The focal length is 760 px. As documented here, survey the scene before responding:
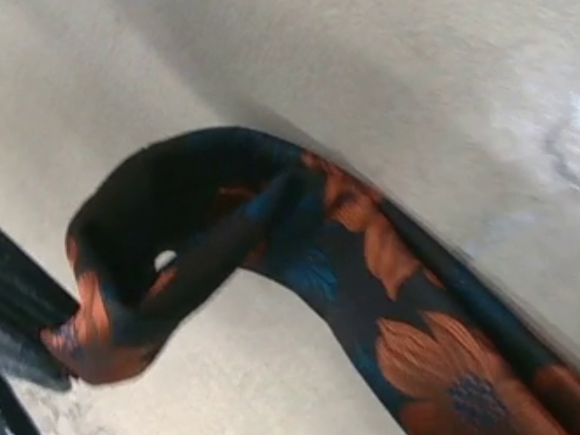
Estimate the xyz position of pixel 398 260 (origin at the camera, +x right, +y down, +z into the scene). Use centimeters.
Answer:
(2.2, 0.9, 15.1)

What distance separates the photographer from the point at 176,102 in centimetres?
20.6

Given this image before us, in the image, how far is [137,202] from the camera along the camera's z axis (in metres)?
0.147

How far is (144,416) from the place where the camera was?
0.261 m

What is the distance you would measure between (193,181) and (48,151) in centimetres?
12.6

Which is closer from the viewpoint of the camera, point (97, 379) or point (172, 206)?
point (97, 379)

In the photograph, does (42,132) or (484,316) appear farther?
(42,132)

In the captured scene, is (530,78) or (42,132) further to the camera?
(42,132)

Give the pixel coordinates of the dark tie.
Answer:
[452, 381]

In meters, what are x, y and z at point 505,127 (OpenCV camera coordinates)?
(0.038, -0.016, 0.134)

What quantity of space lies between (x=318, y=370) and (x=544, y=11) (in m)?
0.102

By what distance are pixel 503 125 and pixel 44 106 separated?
0.176 meters

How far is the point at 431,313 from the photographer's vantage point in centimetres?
14.6

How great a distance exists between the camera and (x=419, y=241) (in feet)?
0.498

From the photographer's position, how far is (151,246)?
5.74 inches

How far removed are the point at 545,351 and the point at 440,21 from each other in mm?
63

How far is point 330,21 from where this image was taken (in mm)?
160

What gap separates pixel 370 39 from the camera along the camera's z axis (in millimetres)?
153
